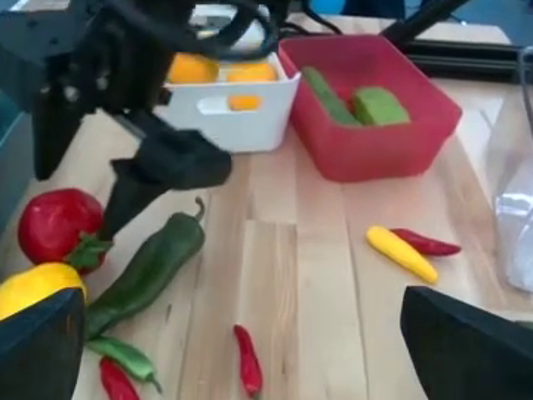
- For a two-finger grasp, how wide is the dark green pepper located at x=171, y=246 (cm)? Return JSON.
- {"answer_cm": 3.2}
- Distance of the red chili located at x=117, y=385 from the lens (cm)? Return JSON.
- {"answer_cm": 29.7}
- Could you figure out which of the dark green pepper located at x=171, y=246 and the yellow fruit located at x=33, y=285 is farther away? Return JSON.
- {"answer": "dark green pepper"}
